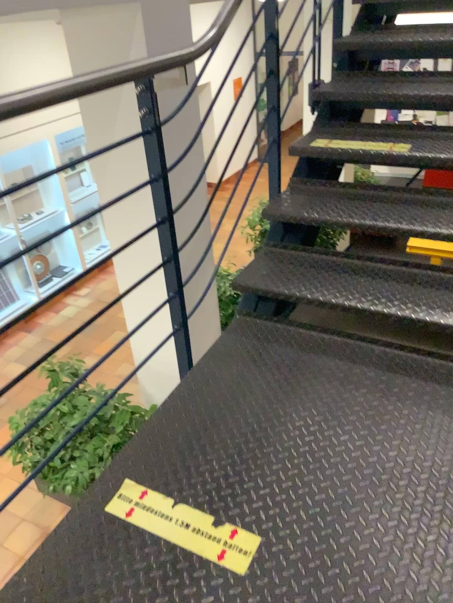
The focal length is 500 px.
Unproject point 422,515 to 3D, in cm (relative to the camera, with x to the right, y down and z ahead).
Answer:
(48, 54, 122)

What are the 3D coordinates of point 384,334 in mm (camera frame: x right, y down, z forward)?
(549, 137, 1736)

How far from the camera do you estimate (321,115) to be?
95.5 inches

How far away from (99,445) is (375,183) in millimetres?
2344

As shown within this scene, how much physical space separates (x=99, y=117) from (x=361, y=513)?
2716 mm

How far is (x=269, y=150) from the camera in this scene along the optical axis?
2.18 metres

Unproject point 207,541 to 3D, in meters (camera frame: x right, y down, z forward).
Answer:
(-0.04, 0.59, 1.20)

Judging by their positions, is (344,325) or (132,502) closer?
(132,502)

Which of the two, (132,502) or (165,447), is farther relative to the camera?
(165,447)

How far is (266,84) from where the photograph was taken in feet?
6.80

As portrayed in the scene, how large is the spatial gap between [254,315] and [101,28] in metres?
2.02

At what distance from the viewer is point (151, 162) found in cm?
157

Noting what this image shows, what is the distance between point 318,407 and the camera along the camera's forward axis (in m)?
1.56

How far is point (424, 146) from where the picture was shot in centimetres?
211

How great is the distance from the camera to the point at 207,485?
1.34 meters

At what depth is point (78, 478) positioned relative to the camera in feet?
10.7

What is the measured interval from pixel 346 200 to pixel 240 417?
3.47 ft

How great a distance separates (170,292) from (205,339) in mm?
2139

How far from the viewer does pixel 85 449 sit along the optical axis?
10.8 ft

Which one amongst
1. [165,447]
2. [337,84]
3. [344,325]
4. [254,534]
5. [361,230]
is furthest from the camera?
[337,84]

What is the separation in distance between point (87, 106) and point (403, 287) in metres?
2.25

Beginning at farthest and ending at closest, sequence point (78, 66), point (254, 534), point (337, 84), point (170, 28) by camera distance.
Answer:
point (78, 66) > point (170, 28) > point (337, 84) > point (254, 534)

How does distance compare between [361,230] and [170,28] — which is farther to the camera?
[170,28]
